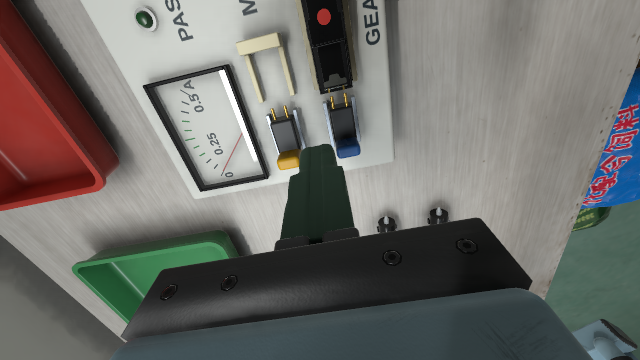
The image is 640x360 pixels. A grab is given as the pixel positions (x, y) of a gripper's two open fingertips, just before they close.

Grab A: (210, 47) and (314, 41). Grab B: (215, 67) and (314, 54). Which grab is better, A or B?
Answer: A

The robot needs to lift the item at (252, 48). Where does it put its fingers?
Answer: [[254, 17], [268, 67]]

